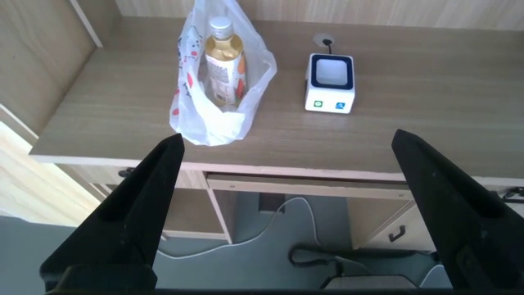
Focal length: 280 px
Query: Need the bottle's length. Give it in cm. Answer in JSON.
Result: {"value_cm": 17.0}
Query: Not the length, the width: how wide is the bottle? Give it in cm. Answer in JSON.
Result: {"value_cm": 6.7}
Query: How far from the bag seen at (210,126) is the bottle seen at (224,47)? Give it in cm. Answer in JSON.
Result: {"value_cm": 13.9}
